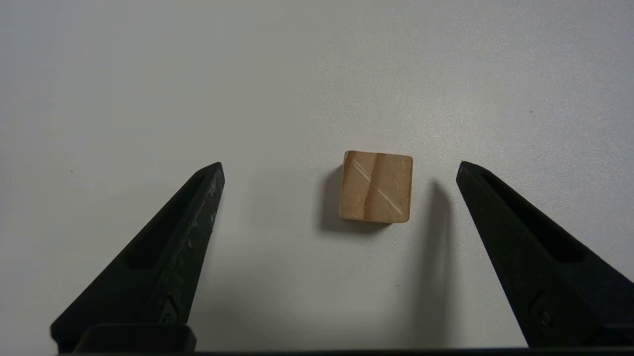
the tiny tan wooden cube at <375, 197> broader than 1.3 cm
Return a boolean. true
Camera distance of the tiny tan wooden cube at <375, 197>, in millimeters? 115
